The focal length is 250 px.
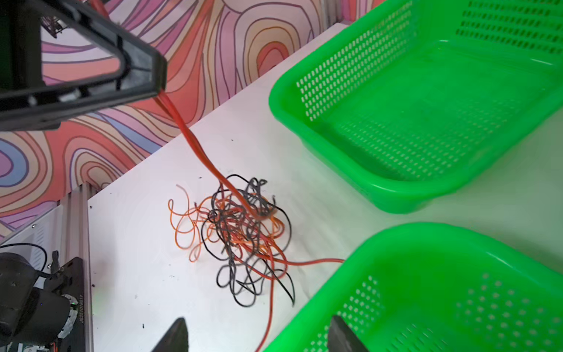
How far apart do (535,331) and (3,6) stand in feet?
1.10

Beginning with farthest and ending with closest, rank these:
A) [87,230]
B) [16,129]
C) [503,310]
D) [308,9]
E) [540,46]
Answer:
[308,9], [87,230], [540,46], [503,310], [16,129]

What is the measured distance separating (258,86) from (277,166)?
24.4cm

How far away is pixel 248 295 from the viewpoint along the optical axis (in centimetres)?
29.6

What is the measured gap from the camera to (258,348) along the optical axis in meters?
0.26

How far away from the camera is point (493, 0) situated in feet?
1.33

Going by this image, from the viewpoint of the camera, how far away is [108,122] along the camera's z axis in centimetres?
51.1

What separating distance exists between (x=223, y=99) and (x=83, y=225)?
416 millimetres

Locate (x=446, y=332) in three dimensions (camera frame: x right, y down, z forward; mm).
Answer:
(146, 132, 233)

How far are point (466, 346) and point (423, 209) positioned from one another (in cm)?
13.2

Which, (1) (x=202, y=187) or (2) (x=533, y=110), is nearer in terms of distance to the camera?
(2) (x=533, y=110)

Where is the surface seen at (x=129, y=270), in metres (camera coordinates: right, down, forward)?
(-0.241, 0.141, 0.361)

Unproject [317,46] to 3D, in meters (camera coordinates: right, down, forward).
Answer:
(0.079, -0.280, 0.604)

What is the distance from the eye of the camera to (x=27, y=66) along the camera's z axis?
3.86 inches

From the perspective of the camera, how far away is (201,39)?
541 millimetres

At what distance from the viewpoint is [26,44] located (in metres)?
0.10

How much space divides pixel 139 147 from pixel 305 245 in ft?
1.58

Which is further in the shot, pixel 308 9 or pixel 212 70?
pixel 308 9

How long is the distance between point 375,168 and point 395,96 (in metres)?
0.14

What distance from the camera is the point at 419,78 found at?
17.26 inches

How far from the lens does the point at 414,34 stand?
1.523ft

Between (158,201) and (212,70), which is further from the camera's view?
(212,70)

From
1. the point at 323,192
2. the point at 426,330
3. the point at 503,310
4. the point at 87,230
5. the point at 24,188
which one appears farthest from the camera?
the point at 24,188
